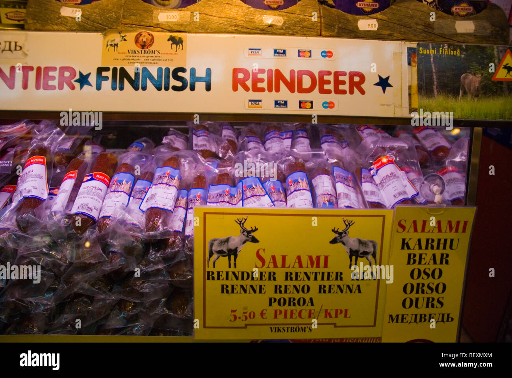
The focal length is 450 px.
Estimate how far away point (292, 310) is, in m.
0.748
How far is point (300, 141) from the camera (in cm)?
93.0
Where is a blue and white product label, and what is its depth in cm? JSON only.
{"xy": [392, 182], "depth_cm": 79.5}
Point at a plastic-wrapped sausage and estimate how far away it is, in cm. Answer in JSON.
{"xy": [92, 193], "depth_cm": 78.3}
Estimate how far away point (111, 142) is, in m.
0.998
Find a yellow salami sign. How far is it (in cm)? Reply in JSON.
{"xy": [291, 273], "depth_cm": 74.1}
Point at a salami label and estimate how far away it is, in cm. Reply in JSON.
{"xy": [91, 194], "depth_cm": 78.1}
